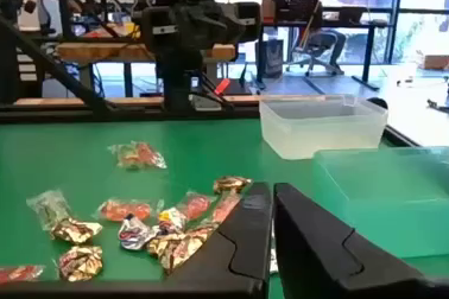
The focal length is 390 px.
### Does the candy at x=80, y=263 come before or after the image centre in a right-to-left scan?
after

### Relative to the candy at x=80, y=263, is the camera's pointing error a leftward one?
no

